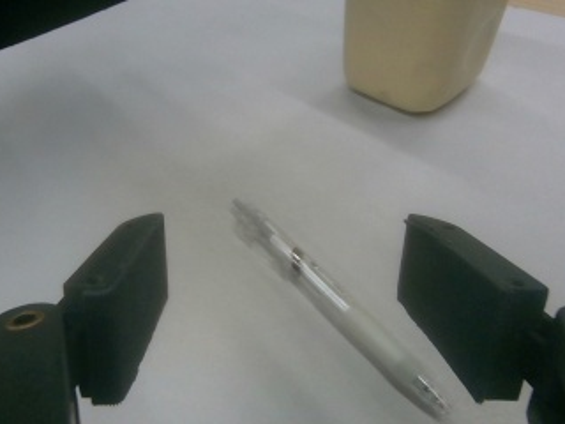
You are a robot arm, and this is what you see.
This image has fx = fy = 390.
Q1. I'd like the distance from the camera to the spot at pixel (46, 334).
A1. 5.8 cm

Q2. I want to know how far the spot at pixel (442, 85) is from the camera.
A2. 26.3 cm

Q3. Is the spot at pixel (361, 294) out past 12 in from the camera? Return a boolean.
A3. false

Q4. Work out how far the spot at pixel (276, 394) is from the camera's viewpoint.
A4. 16.5 cm

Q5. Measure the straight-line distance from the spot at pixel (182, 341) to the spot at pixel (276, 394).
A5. 5.1 cm

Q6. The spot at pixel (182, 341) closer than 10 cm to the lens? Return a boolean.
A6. false

